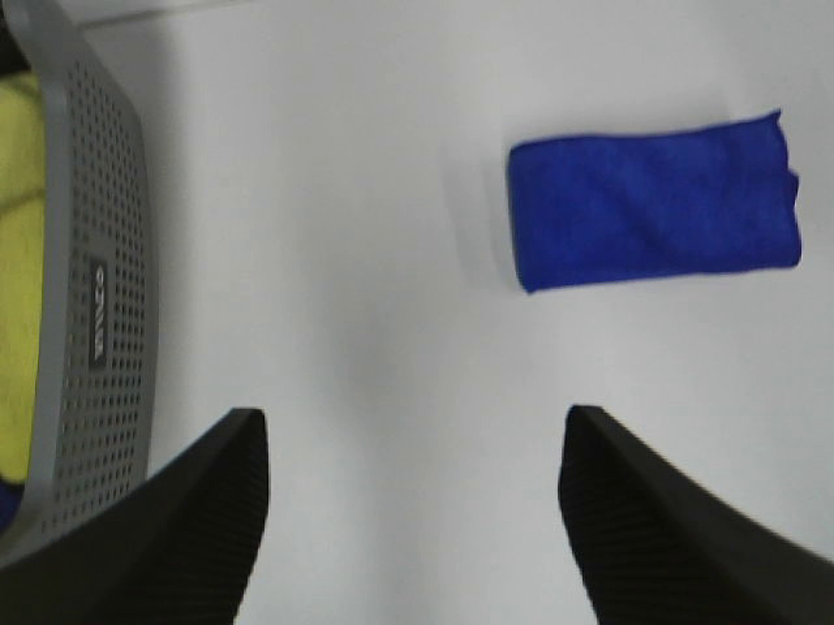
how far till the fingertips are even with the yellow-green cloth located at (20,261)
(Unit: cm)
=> 19.1
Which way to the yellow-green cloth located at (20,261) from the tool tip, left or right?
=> left
